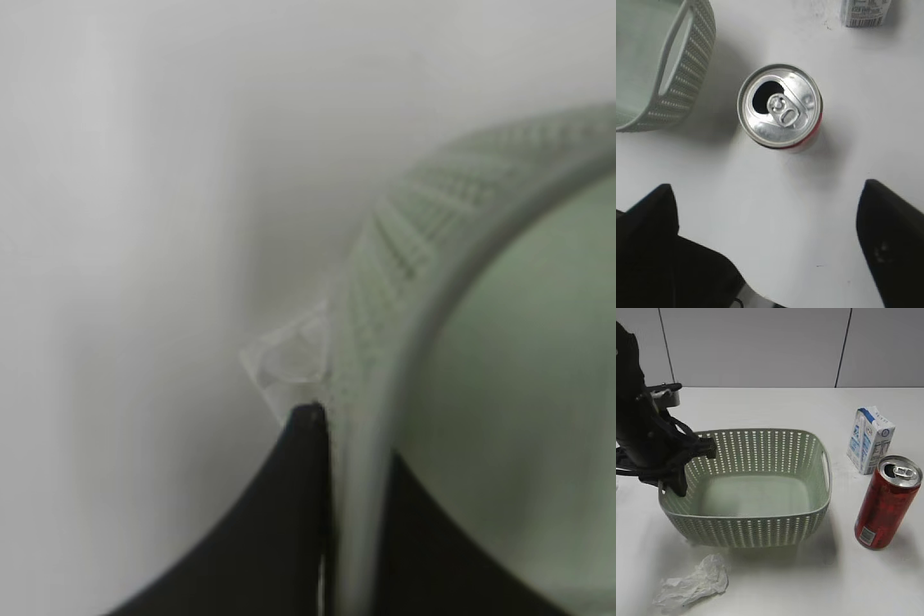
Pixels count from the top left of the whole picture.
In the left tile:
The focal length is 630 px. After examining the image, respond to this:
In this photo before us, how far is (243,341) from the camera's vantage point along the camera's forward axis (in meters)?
0.188

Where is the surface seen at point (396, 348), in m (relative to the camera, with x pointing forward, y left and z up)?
(0.155, -0.022, -0.010)

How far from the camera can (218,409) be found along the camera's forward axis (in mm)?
194

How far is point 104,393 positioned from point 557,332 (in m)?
0.128

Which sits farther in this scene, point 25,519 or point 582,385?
point 25,519

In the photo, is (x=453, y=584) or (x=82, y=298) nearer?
(x=453, y=584)

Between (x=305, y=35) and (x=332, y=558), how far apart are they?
130mm

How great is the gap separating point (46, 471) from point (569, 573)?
15.2 cm

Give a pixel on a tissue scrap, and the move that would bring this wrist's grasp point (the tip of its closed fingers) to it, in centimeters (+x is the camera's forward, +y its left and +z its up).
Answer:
(286, 366), offset (6.2, 1.1, 1.2)

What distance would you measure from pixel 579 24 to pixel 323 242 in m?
0.093

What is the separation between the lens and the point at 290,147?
0.175m

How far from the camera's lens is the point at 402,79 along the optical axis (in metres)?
0.173

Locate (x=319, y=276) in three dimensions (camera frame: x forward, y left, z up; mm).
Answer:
(185, -4, 9)

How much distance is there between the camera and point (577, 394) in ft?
0.531

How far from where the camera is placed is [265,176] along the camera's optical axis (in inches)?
6.94

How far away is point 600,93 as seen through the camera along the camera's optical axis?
0.178m

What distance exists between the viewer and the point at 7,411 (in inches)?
7.33
